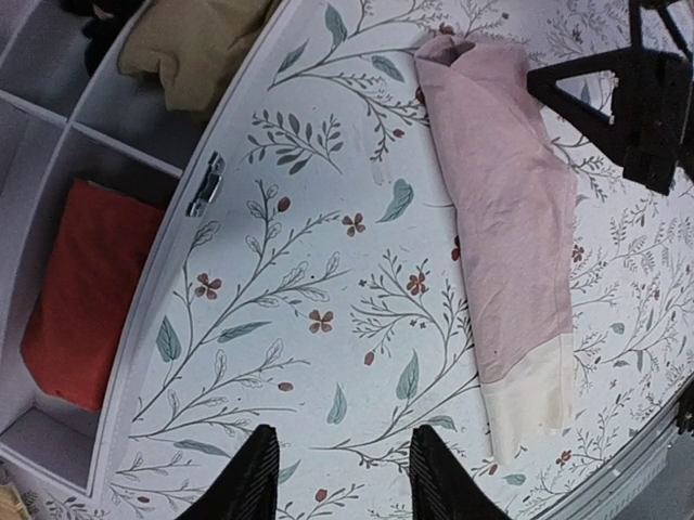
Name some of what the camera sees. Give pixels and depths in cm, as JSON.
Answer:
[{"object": "yellowish cloth", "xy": [190, 49], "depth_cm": 12.1}]

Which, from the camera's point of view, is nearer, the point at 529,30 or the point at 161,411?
the point at 161,411

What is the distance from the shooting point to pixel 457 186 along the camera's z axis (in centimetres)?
20.3

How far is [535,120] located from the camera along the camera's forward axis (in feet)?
0.66

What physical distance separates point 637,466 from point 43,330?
0.56 metres

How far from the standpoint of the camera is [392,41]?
0.19m

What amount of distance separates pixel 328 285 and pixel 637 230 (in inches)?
10.86

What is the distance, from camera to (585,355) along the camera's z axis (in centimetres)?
24.8

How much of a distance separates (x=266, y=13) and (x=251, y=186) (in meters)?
0.09

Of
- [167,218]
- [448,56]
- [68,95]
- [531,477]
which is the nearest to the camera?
[167,218]

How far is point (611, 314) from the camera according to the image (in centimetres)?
25.2

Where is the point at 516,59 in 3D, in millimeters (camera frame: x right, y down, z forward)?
(114, -130, 203)

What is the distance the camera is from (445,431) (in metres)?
0.22

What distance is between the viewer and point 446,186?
0.21 metres

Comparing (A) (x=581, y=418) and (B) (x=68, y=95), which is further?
(A) (x=581, y=418)

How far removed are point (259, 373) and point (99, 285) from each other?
97 mm

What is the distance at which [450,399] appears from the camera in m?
0.22

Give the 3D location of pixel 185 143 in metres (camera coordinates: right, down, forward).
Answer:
(-0.079, -0.056, 0.168)
